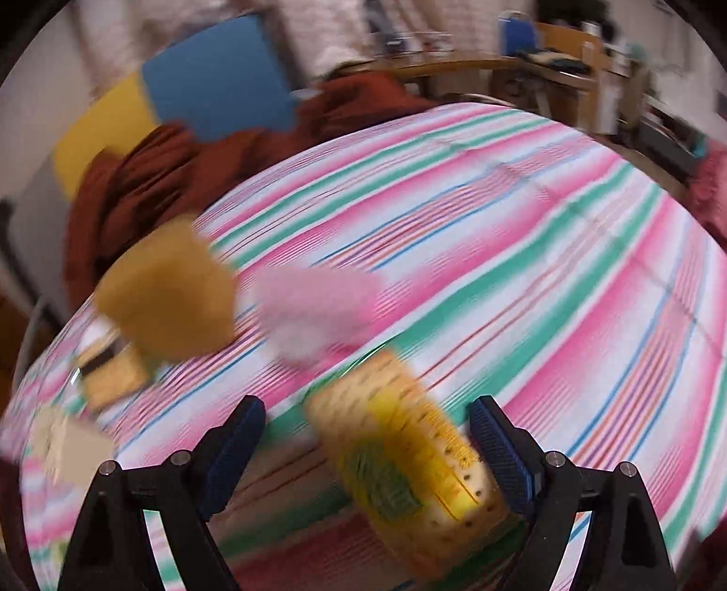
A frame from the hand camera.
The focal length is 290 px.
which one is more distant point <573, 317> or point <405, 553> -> point <573, 317>
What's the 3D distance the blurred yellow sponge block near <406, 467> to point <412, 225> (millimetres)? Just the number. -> 153
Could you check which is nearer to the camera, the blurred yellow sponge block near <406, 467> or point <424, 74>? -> blurred yellow sponge block near <406, 467>
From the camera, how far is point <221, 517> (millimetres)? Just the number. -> 99
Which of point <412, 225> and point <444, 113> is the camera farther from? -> point <444, 113>
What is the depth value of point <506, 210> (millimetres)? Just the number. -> 186
